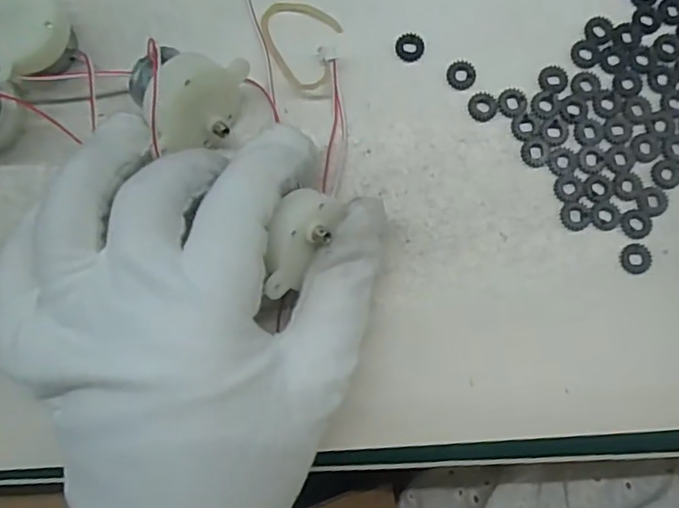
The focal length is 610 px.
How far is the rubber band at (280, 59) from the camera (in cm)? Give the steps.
Opposite edges: (301, 3), (301, 92)
Real size ≈ 3.3 cm
Size in pixels = 92 - 3 = 89 px
Distance from the camera = focal length * real size / size in pixels = 610 * 3.3 / 89 = 22.6 cm
